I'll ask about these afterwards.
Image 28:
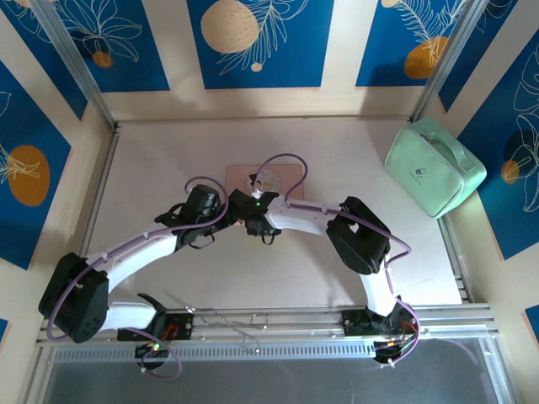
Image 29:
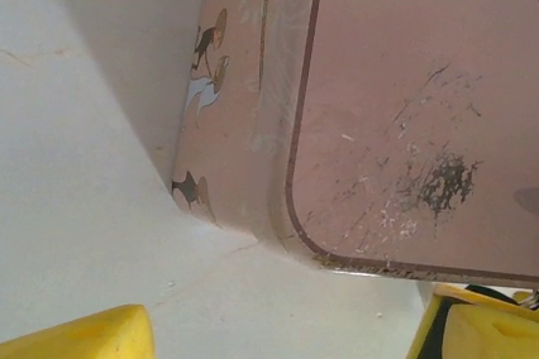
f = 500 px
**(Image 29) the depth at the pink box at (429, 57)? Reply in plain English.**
The estimated depth of the pink box at (429, 57) from the camera is 11.2 cm.

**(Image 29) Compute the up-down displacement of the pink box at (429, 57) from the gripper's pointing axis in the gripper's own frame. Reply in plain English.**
The gripper's vertical error to the pink box at (429, 57), expressed in its own frame, is 4.1 cm up.

